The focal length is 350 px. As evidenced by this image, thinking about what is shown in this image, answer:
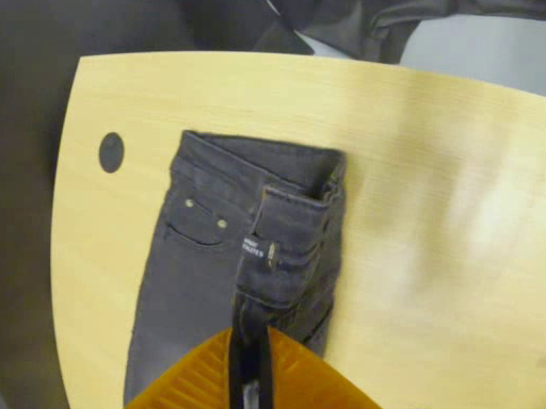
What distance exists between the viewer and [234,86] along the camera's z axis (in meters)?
0.323

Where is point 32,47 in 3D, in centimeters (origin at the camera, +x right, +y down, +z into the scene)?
(-32.7, -24.5, 33.7)

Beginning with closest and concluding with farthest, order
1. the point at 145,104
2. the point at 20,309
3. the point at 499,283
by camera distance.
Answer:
1. the point at 499,283
2. the point at 145,104
3. the point at 20,309

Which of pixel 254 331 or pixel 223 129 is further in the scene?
pixel 223 129

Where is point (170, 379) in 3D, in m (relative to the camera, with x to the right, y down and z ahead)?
(-0.033, 0.068, 0.098)

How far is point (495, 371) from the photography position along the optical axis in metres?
0.227

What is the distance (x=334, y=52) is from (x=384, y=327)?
0.961 m

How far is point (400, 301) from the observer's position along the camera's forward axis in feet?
0.887

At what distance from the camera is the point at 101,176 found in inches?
16.68

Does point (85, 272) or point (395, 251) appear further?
point (85, 272)

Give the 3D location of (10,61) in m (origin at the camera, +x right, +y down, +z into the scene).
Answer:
(-0.346, -0.215, 0.316)

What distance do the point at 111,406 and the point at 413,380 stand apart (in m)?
0.594

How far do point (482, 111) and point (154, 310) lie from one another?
1.403 feet

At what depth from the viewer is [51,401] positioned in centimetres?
54.0

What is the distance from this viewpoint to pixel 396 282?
27.1cm

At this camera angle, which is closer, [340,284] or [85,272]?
[340,284]

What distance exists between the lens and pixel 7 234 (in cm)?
40.4

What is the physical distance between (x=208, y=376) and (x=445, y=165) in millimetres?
233

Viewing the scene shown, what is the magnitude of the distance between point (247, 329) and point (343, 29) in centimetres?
101.5

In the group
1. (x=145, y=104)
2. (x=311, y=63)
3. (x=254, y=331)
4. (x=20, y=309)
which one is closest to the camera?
(x=254, y=331)

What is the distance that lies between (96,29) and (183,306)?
47.1cm

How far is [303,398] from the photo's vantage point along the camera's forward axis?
0.296 feet

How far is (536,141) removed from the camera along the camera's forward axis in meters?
0.206
